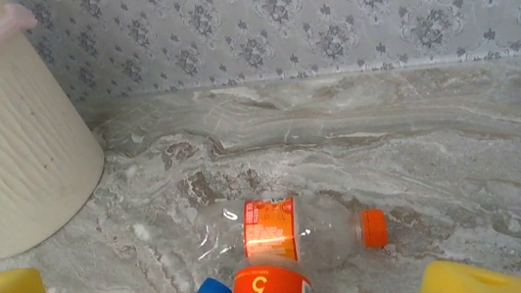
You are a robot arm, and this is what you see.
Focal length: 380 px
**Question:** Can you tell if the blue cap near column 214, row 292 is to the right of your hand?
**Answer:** No

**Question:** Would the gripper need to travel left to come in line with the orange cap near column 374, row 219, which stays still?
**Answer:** No

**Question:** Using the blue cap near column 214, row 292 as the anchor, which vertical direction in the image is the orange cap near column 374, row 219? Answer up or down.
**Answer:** Up

